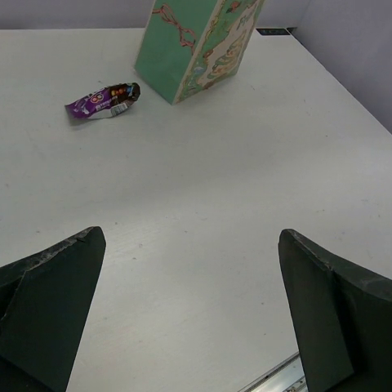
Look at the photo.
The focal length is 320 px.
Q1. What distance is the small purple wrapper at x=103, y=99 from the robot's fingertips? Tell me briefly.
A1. 42.4 centimetres, roughly.

